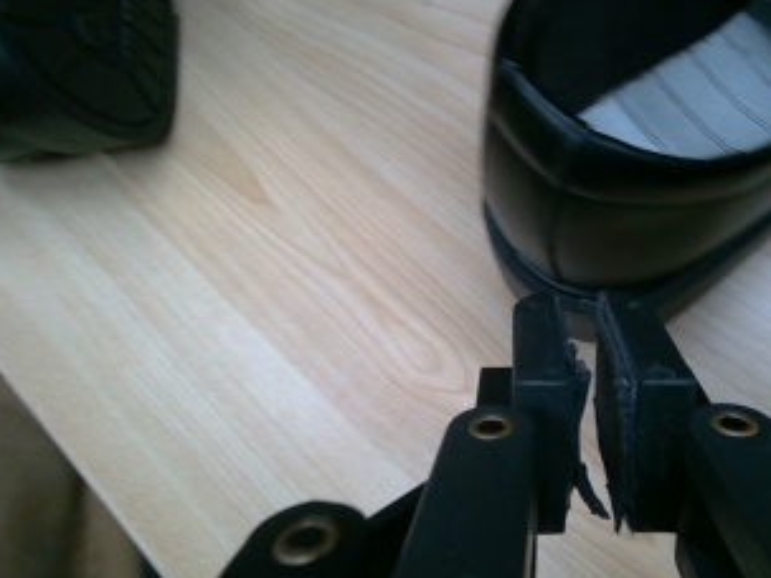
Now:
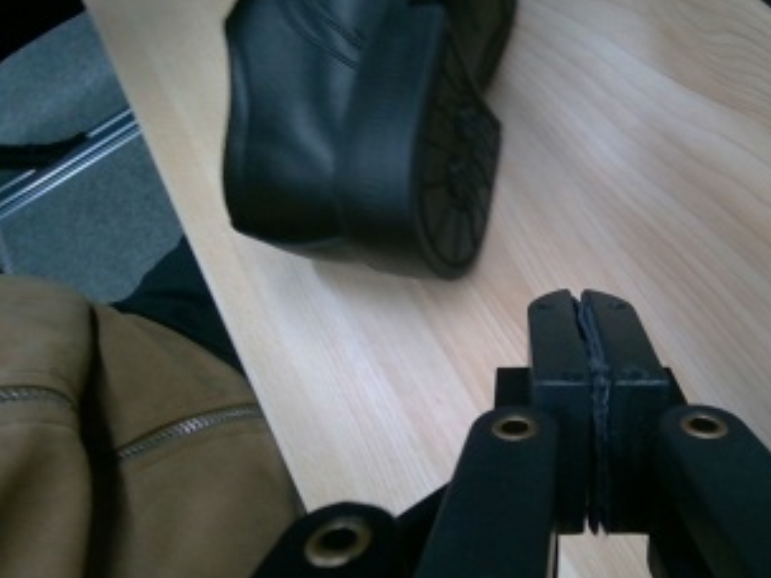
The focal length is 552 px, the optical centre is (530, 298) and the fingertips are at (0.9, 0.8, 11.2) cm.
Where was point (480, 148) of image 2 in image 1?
[131, 12]
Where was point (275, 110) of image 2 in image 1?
out of view
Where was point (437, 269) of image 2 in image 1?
[104, 130]
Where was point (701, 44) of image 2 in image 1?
out of view
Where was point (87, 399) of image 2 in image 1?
out of view
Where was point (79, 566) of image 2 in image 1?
out of view
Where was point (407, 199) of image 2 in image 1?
[0, 35]
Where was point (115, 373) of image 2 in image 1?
out of view
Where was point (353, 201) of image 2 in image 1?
out of view
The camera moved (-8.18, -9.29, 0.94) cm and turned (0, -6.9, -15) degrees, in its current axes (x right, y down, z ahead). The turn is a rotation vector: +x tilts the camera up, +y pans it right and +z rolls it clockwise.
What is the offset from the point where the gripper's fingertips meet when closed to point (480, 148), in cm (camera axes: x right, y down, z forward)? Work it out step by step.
In image 1: (131, 12)
Lens distortion: small
Without the rotation = (131, 12) rotated by (0, 6.9, 15) degrees = (303, -48)
Shift in y = -48 − 148 = -196 px
Pixels from centre = -48 − 298 = -346 px
Depth = (focal length × move down − pixels from centre × move ahead) ÷ shift = (552 × (-9.29) − (-346) × 0.94) ÷ (-196) = (-5128.08 − (-325.24)) ÷ (-196) = -4802.84 ÷ (-196) = 24.5 cm
Right of the camera = (x − centre x) × depth ÷ focal length = (480 − 530) × 24.5 ÷ 552 = -2.2 cm
Down from the camera = (y − centre y) × depth ÷ focal length = (148 − 298) × 24.5 ÷ 552 = -6.7 cm
From the fingertips = (right, down, depth) − fingertips = (-2.2, -6.7, 24.5) − (0.9, 0.8, 11.2) = (-3.1, -7.5, 13.3) cm
If I closed now, would that point be between the fingertips? no
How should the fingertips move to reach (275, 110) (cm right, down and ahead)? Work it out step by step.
In image 1: out of view, so can't triangulate
Estimated depth ≈ 20.6 cm
Right of the camera = (x − centre x) × depth ÷ focal length = (275 − 530) × 20.6 ÷ 552 = -9.5 cm
Down from the camera = (y − centre y) × depth ÷ focal length = (110 − 298) × 20.6 ÷ 552 = -7.0 cm
From the fingertips = (right, down, depth) − fingertips = (-9.5, -7.0, 20.6) − (0.9, 0.8, 11.2) = (-10.4, -7.8, 9.4) cm
If I closed now, would that point be between the fingertips? no
